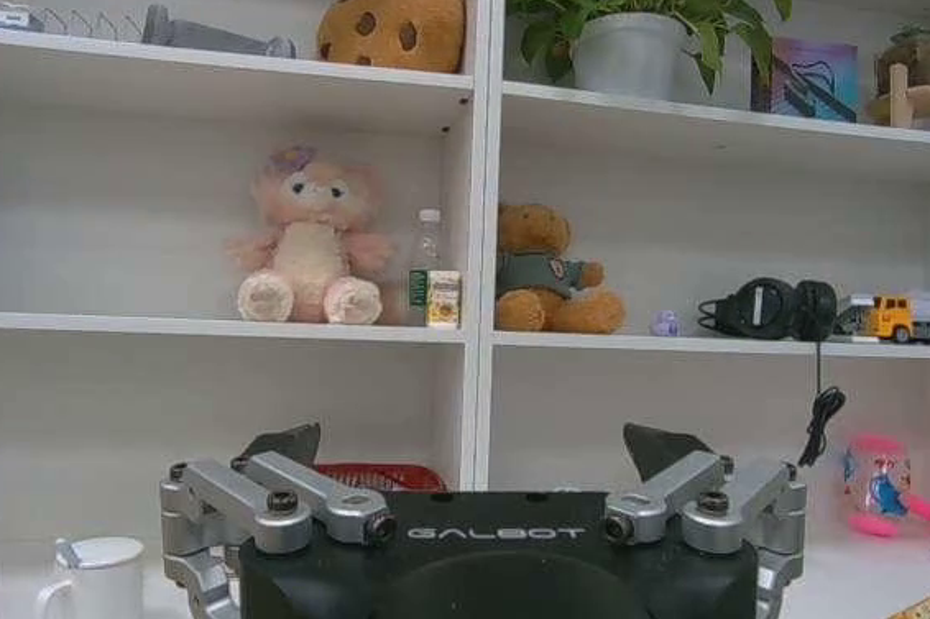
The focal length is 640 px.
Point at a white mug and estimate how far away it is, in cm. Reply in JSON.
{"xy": [97, 596], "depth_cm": 64.7}
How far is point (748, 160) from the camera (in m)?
1.163
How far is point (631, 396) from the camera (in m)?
1.153
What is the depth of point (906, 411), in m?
1.273
